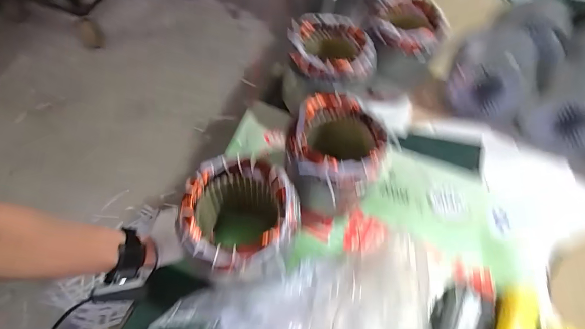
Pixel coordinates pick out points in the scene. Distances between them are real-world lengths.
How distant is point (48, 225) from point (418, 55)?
25.36 inches

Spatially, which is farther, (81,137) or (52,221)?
(81,137)

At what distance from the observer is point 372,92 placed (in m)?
0.72

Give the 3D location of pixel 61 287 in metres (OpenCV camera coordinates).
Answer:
(-0.884, 0.470, 1.243)

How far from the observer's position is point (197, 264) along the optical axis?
0.50 metres

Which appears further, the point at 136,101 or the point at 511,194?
the point at 136,101

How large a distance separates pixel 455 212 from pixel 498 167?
0.612ft

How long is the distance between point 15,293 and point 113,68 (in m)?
1.24

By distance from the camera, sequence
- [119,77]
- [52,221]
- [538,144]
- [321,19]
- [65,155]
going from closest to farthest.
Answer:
[52,221] → [321,19] → [538,144] → [65,155] → [119,77]

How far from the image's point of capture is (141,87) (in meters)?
1.85

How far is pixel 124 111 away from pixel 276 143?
1.45 m

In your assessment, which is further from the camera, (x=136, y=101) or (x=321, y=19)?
(x=136, y=101)

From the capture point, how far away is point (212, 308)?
439 millimetres

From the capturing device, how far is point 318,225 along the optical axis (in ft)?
1.84

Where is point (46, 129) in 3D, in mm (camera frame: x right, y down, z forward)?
(-1263, -180, 1670)

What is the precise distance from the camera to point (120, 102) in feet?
5.87

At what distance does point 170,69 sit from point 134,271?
5.502 feet

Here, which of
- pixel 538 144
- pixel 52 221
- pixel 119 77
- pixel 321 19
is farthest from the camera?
pixel 119 77

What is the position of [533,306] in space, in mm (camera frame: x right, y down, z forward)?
(375, 220, 506)

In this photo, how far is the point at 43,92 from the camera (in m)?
1.73

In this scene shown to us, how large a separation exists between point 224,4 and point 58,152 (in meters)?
1.45

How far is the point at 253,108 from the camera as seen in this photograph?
0.68 meters

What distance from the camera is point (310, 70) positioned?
0.55 meters
